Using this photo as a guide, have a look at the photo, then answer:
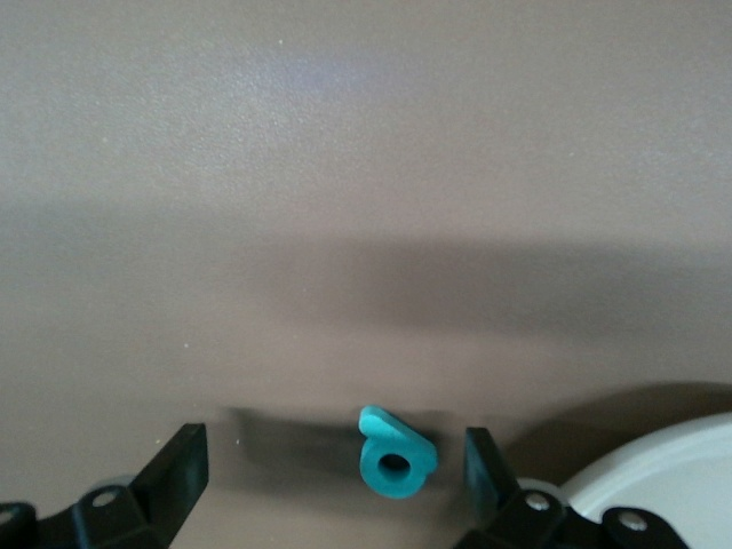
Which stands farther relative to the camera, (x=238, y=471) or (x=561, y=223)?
(x=238, y=471)

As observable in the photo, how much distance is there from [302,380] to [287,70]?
0.348 ft

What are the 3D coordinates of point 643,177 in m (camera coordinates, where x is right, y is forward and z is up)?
(0.089, 0.142, 0.032)

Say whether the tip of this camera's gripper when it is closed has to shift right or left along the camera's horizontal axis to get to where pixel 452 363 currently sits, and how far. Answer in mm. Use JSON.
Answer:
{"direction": "right", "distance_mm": 40}

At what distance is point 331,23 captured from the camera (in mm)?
141

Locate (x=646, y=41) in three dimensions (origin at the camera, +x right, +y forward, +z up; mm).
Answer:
(86, 135, 72)

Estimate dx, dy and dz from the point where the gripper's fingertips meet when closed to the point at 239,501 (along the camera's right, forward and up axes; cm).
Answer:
(-3.9, 0.6, -2.7)

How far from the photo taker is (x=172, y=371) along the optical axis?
163mm

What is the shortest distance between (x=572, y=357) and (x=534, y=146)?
72 millimetres

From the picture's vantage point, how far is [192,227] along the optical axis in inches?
6.05

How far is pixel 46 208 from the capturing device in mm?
156

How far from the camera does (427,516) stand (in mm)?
165

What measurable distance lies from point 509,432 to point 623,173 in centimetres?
9.6

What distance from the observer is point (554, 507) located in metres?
0.102

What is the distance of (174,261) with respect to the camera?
15.6cm

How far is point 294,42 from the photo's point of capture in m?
0.142

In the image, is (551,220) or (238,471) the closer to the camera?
(551,220)

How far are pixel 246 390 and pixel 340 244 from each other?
6.4 cm

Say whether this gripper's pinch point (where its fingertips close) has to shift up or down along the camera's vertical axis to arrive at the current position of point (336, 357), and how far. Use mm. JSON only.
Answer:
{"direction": "up", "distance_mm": 31}

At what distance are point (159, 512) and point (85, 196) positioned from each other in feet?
0.357

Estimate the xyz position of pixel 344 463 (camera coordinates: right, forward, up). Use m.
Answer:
(-0.009, 0.164, -0.070)

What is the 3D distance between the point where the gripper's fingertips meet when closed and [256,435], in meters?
0.031

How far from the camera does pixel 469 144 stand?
14.4 centimetres

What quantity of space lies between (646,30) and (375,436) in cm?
15.7
